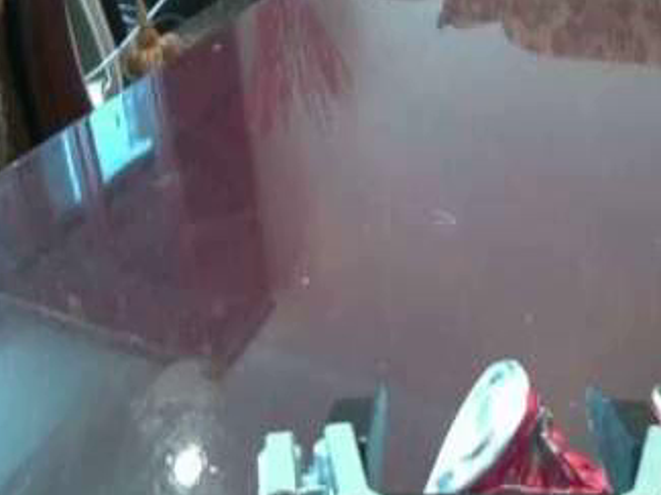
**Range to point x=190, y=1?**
That's 164.1 cm.

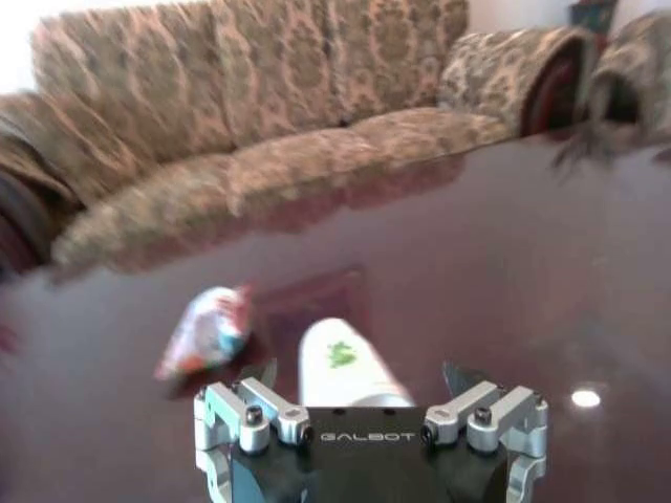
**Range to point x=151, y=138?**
That's 153.1 cm.

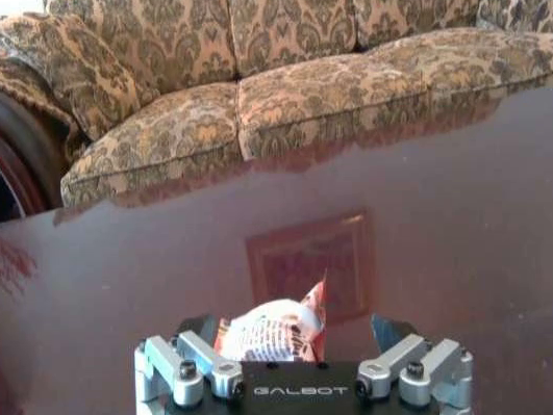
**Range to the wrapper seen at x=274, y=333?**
That's 22.3 cm.

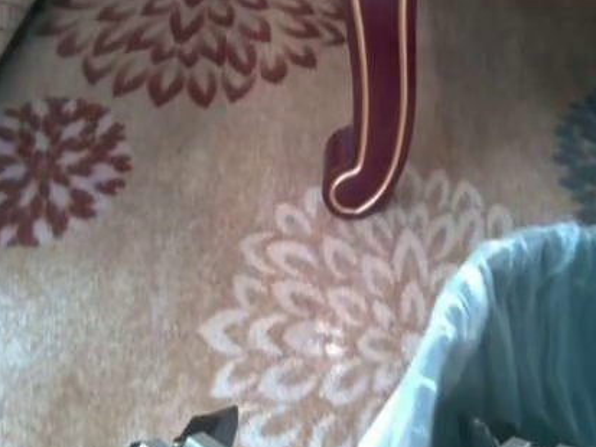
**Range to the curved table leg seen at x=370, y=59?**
That's 53.6 cm.

